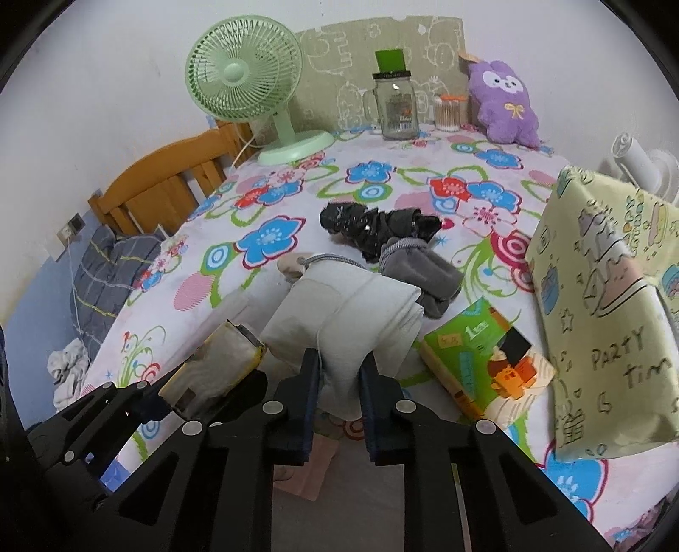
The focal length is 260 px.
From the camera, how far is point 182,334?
0.219 meters

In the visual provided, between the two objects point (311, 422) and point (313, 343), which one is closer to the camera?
point (311, 422)

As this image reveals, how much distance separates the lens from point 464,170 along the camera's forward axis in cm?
31.0

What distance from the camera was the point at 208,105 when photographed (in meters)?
0.349

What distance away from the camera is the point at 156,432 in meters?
0.153

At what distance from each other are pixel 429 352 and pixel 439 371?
0.51 inches

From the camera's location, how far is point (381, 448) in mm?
65

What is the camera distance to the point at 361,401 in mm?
94

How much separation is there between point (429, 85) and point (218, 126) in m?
0.528

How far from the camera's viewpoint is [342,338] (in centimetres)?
11.7

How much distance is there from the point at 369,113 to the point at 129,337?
25.05 inches

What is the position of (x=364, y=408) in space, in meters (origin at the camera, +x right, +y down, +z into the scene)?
(0.010, 0.042, 0.086)

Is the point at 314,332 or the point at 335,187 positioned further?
the point at 335,187

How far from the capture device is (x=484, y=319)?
0.137 m

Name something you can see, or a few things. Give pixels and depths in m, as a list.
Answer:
- green tissue pack (480, 353): 0.124 m
- white cloth pouch (344, 310): 0.124 m

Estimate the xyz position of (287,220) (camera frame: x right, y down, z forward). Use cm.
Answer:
(-6.1, -8.6, 30.7)

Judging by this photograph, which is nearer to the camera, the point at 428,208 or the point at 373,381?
the point at 373,381

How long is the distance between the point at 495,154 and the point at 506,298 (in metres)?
0.316
